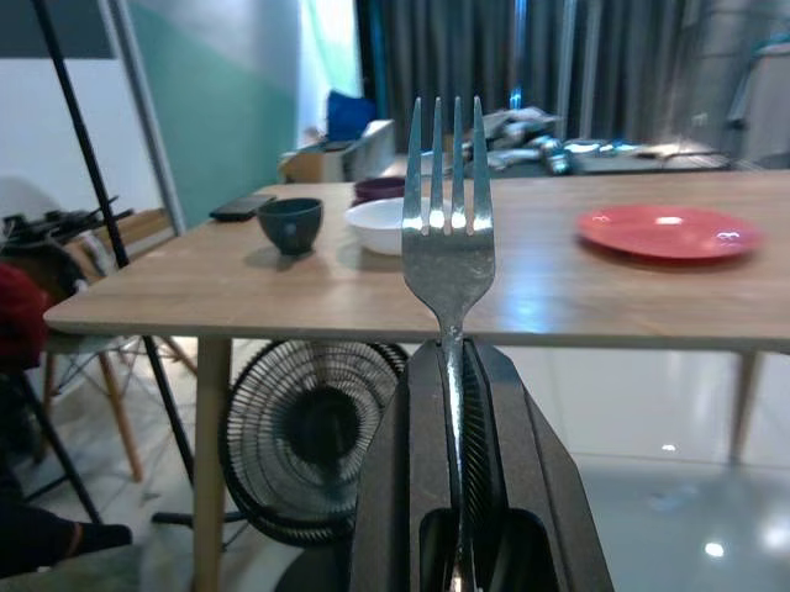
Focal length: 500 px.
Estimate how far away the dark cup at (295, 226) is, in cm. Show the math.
Actual span ≈ 8.0 cm
Endpoints: (261, 226), (320, 226)
Span in the image = 320 - 261 = 59 px
Distance from the camera = focal length × actual span / span in the image = 500 × 8.0 / 59 = 67.8 cm
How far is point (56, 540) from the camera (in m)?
0.846
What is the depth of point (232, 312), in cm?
54.5
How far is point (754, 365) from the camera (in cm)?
102.3
